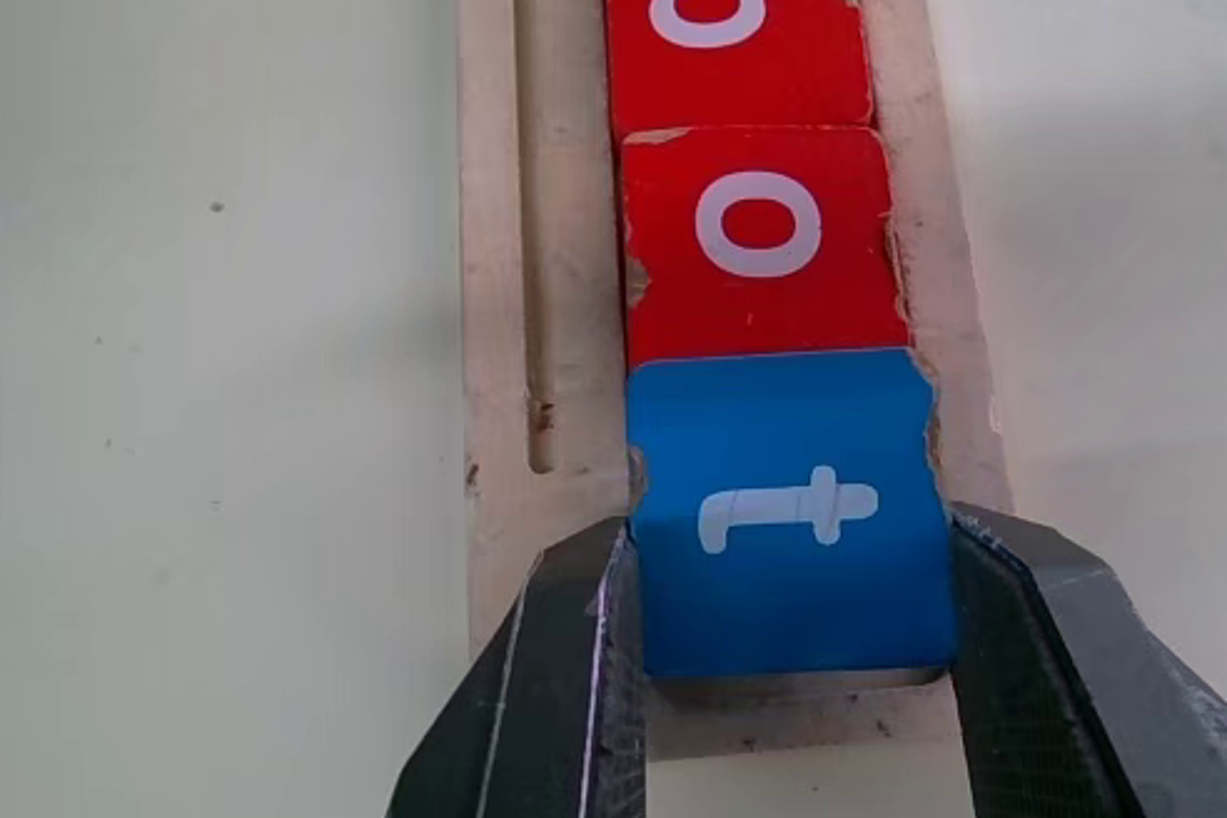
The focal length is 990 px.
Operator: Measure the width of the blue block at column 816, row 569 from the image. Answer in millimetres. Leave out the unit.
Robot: 29
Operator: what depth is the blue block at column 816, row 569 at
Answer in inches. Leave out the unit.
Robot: 4
